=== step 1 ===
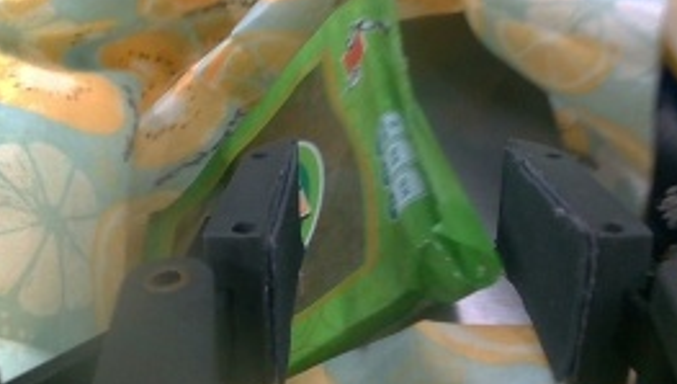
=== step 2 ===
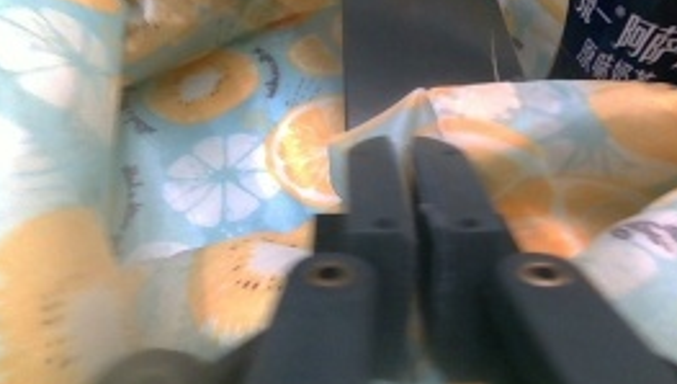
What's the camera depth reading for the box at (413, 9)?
6.8in.
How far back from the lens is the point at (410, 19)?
6.7in.
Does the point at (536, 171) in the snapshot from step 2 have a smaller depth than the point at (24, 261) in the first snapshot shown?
Yep.
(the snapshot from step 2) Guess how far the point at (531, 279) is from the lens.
2.7in.
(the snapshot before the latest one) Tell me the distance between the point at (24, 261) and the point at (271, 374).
3.7in.
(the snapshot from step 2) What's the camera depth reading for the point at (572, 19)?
4.9in.
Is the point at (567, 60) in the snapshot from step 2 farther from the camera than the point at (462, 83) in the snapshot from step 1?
Nope.
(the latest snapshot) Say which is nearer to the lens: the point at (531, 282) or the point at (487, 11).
The point at (531, 282).
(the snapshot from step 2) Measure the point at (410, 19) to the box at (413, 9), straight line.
0.2in.
